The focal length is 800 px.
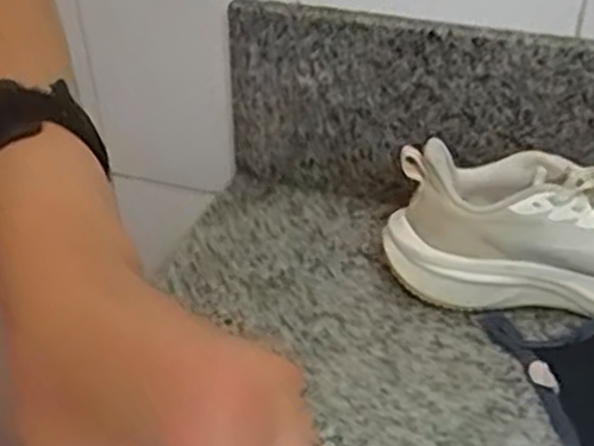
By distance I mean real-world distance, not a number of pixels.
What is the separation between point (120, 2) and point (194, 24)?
70 millimetres

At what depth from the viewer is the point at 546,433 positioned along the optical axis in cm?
47.7

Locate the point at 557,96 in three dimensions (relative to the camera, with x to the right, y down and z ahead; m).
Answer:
(0.176, -0.085, 0.572)

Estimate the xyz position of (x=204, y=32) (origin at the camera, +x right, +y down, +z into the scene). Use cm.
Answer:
(-7.5, -14.9, 64.4)

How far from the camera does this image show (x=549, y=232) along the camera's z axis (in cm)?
52.6

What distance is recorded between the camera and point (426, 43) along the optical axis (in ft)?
1.917

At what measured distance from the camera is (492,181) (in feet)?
1.866

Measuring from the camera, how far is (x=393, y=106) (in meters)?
0.619

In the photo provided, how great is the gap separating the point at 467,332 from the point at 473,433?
83mm

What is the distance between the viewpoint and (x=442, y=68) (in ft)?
1.934

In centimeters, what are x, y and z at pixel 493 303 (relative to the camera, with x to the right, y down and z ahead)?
(13.1, 5.6, 55.0)

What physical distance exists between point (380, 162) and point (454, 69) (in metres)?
0.096

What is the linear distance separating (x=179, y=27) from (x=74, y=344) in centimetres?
47.6

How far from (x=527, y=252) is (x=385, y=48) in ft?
0.592

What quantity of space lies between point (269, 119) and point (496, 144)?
0.178m

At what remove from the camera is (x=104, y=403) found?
208 millimetres

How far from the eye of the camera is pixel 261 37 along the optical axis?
2.035 feet

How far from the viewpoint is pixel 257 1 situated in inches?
24.03
